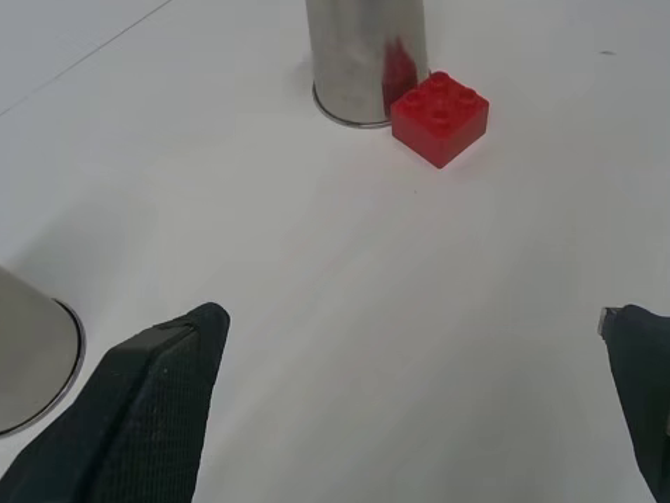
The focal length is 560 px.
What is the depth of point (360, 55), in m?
0.240
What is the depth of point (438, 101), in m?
0.246
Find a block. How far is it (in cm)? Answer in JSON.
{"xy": [440, 117], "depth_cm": 24.0}
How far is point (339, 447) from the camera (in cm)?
19.2
